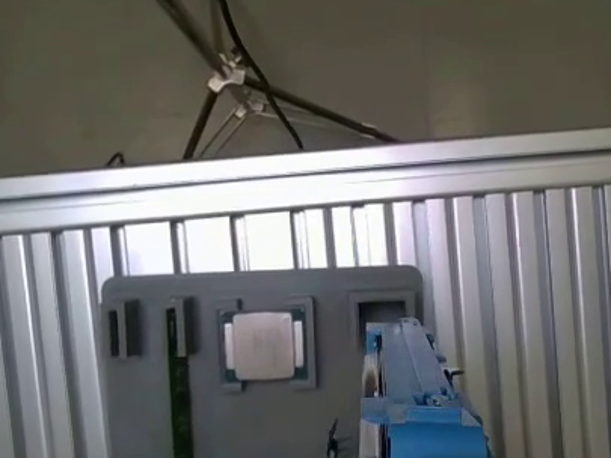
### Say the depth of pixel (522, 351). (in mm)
378

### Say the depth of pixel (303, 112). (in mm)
1202

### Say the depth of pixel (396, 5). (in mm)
1207

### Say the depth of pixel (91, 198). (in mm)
404

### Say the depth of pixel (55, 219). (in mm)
403

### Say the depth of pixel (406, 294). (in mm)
366

